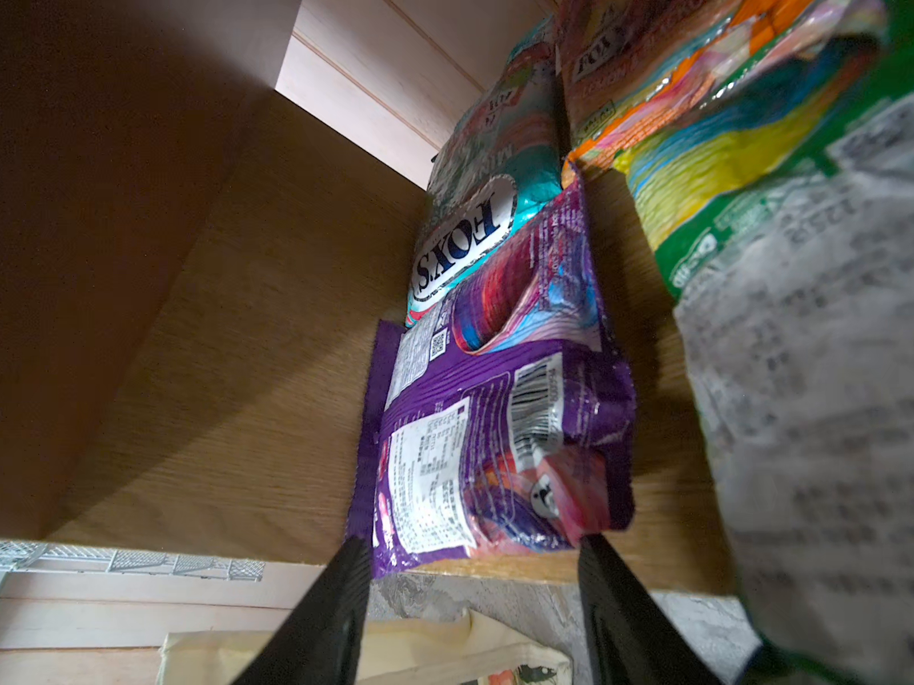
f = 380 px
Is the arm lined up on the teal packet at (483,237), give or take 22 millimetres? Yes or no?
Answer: no
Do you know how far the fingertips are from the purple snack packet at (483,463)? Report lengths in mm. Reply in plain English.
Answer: Distance is 30 millimetres.
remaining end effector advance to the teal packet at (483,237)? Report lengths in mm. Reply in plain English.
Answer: 132 millimetres more.
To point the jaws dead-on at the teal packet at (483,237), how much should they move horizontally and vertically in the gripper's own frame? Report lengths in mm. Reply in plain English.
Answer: To center the teal packet at (483,237) on the tool axis, the gripper moves 9 millimetres right and 42 millimetres up.
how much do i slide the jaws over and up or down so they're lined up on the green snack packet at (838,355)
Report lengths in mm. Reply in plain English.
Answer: The move is 56 millimetres right and 59 millimetres up.
